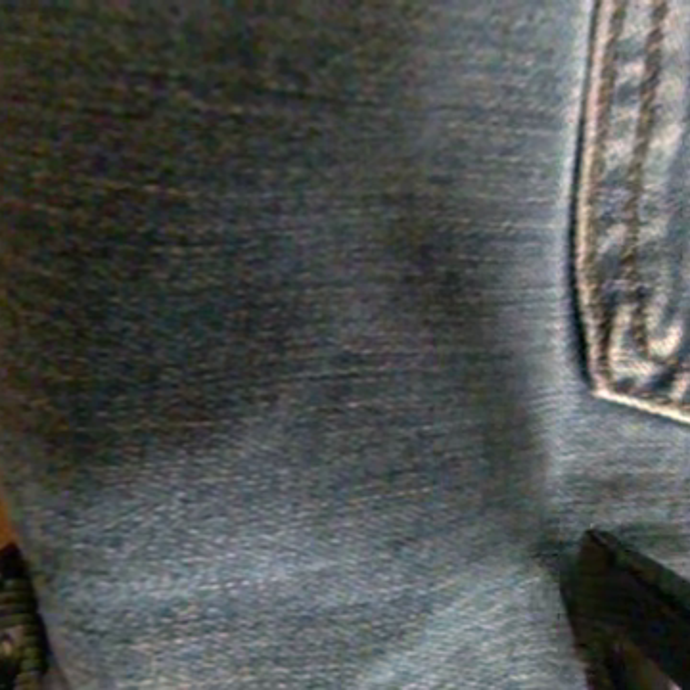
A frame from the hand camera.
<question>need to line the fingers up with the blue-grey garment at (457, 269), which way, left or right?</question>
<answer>right</answer>
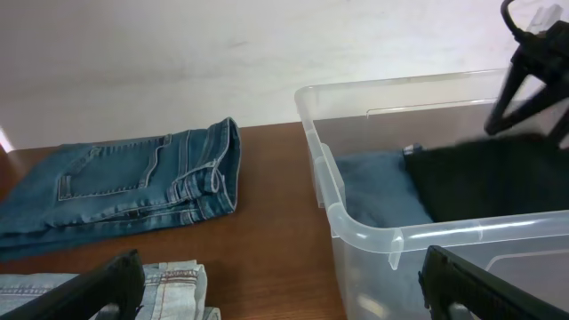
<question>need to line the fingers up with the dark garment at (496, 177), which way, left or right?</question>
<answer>right</answer>
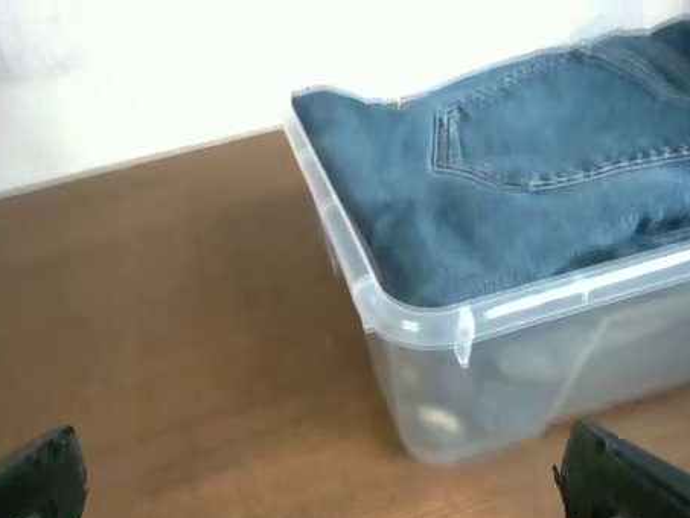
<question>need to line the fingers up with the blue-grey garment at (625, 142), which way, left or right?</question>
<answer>right</answer>
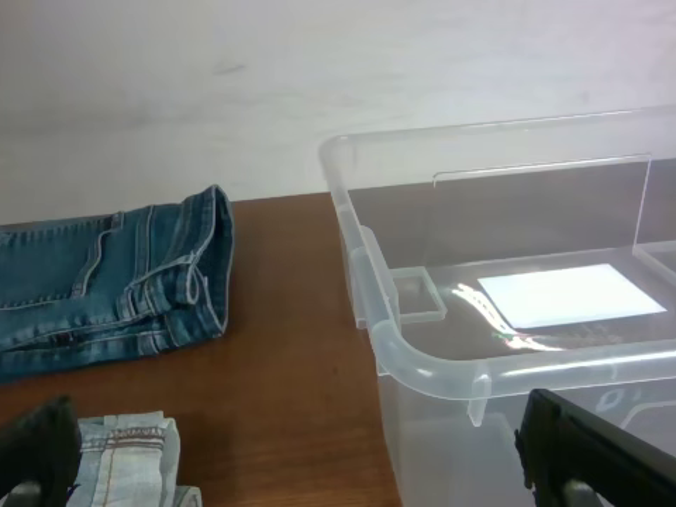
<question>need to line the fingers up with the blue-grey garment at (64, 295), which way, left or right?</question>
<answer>left</answer>
